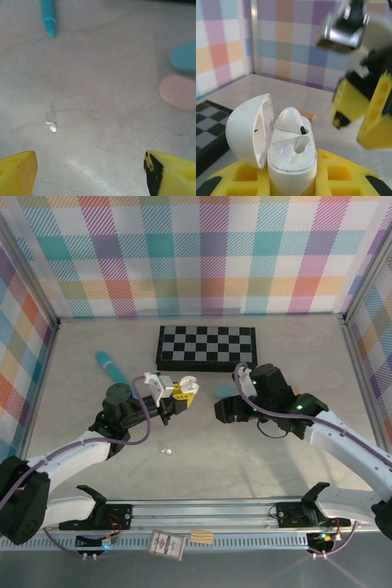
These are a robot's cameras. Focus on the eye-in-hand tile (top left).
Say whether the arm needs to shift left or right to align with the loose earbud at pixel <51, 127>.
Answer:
left
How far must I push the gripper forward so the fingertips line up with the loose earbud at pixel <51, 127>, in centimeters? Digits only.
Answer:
20.4
